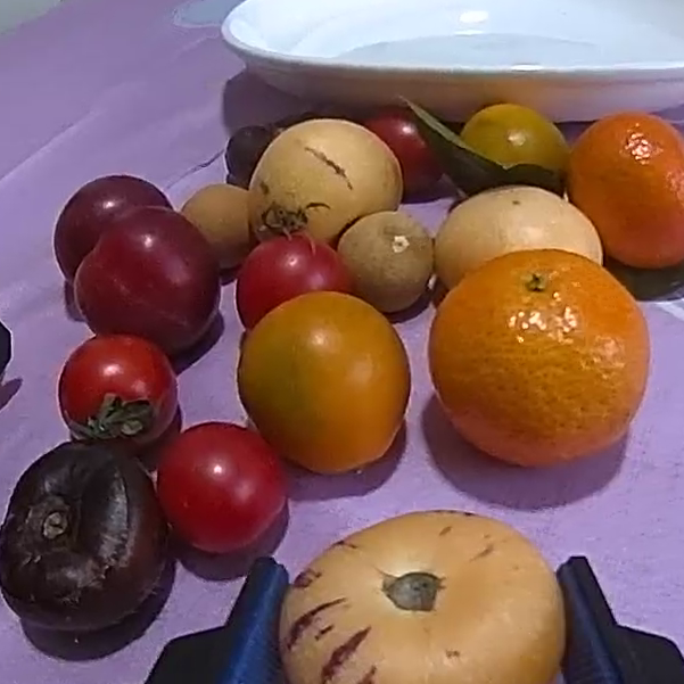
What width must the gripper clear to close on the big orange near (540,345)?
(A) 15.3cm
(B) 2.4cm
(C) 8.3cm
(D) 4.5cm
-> D
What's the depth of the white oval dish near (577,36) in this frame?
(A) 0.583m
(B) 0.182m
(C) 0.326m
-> C
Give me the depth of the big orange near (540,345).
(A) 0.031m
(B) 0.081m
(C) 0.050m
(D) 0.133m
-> D
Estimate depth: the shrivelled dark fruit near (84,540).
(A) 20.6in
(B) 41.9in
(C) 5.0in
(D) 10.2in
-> C
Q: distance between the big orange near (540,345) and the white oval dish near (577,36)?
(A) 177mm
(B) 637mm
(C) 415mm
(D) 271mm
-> D
